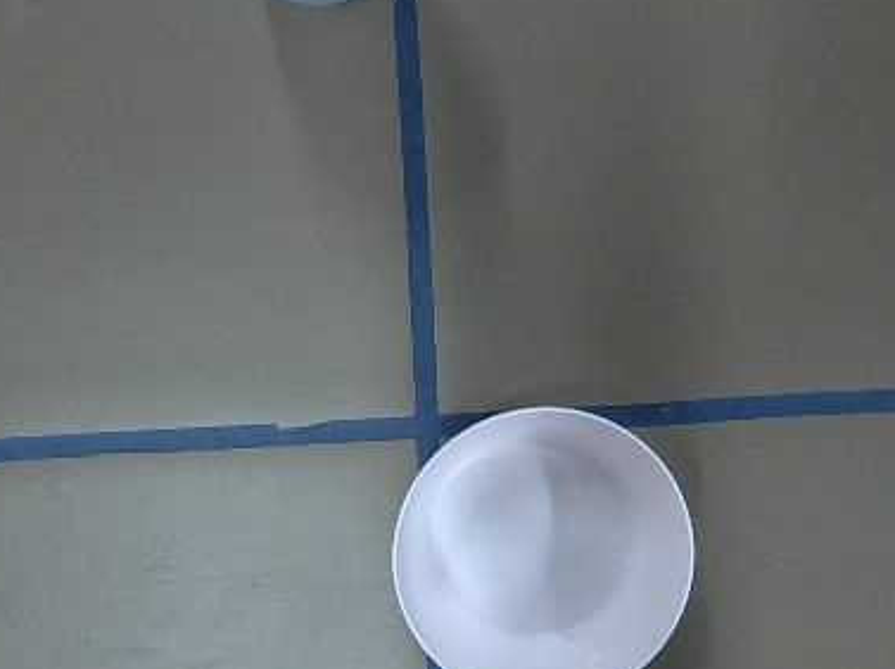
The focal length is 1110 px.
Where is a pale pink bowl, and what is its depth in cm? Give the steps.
Location: (542, 553)
Endpoints: (392, 556), (694, 556)
Size in pixels = 694 - 392 = 302 px
Physical size ~ 12.0 cm
Depth = focal length * physical size / size in pixels = 1110 * 12.0 / 302 = 44.1 cm
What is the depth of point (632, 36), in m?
0.466
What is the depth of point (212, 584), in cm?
48.5
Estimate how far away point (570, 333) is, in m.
0.478
